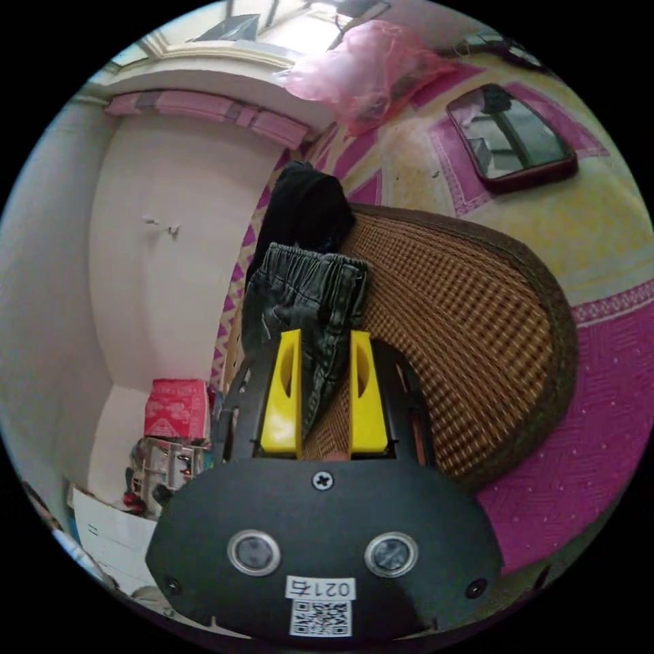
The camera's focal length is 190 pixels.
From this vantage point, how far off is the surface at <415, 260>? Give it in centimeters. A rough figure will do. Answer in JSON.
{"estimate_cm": 14}
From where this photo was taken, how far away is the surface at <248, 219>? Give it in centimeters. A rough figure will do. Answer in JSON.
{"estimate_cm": 150}
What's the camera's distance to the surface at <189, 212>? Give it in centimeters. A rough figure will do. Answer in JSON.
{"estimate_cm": 127}
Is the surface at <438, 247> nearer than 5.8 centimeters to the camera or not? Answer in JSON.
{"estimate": false}
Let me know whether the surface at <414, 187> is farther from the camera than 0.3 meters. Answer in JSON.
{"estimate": false}
